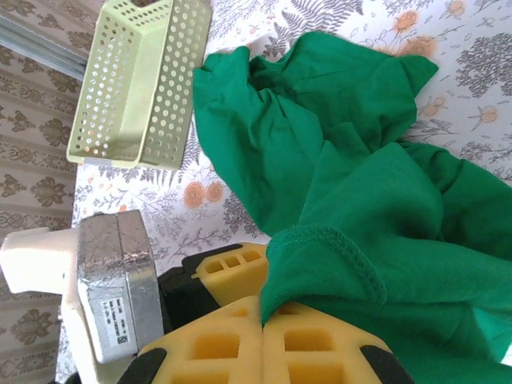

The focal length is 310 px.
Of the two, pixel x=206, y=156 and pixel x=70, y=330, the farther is pixel x=206, y=156.
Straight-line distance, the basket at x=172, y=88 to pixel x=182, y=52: 2 inches.
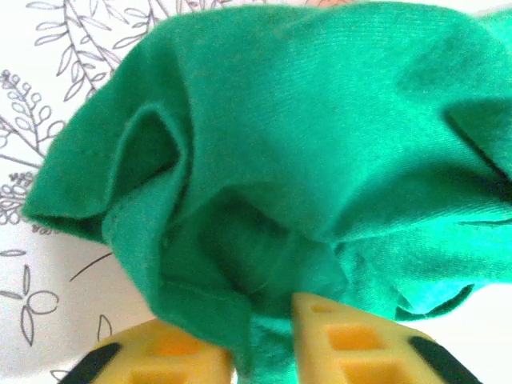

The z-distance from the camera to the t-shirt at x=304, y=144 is 3 inches.
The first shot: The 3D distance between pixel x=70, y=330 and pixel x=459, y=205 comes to 11 inches.
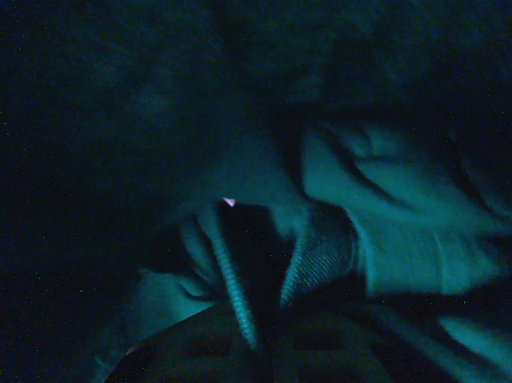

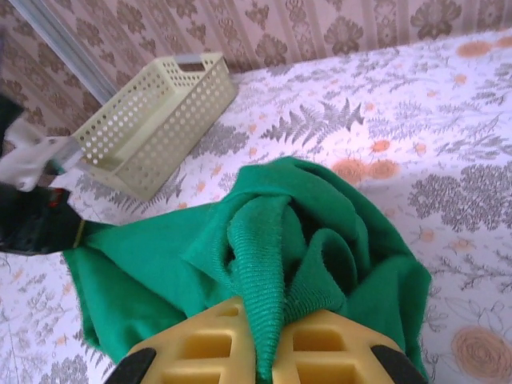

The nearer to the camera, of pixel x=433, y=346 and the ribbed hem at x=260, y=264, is the ribbed hem at x=260, y=264.
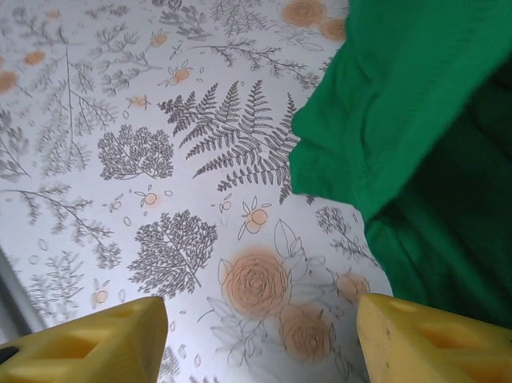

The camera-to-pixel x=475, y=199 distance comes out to 7 inches.
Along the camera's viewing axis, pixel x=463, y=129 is 8 inches out.
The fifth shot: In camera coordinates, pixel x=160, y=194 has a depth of 9 inches.
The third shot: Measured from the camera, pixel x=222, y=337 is 3 inches away.
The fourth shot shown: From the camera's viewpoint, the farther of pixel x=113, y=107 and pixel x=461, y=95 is pixel x=113, y=107.
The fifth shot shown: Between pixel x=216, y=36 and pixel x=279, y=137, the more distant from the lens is pixel x=216, y=36.
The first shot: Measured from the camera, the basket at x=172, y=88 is 18 inches away.
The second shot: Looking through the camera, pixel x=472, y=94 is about 3 inches away.
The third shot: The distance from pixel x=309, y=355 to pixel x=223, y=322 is 1 inch.
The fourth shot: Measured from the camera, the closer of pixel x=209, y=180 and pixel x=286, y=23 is pixel x=209, y=180.
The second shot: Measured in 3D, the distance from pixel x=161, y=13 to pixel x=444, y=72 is 3 inches.
